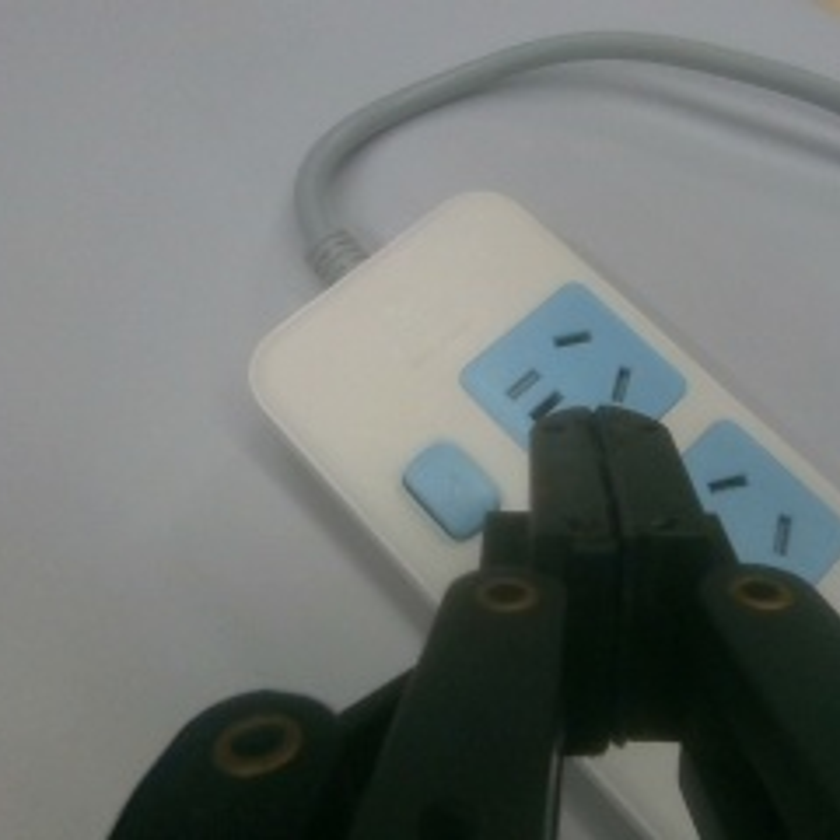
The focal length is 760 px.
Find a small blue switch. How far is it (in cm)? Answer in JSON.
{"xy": [453, 484], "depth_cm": 14.2}
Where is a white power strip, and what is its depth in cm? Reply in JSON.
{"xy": [498, 481], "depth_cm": 14.3}
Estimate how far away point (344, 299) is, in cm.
15.6
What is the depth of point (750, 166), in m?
0.209
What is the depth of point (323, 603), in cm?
16.2
